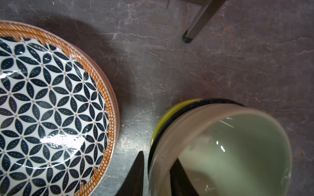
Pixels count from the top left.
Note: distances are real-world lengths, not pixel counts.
Input: How far is the spot at pixel (82,122) to the spot at pixel (55,129)?
Output: 3.6 centimetres
Input: How far is the spot at pixel (173,175) to the spot at pixel (236,36)?
Output: 21.4 centimetres
Input: How far is the spot at pixel (209,46) to the spot at pixel (201,95)?
Output: 7.4 centimetres
Input: What distance is the spot at pixel (201,95) from the camera at?
Output: 18.2 centimetres
Input: Tell me whether the spot at pixel (236,36) is closer to the camera than the spot at pixel (82,122). Reply YES or NO.
Output: NO
Input: Need depth of the spot at pixel (209,46) from the camera.
Output: 17.7 centimetres
Input: Say the depth of the spot at pixel (155,70).
Output: 17.2 centimetres
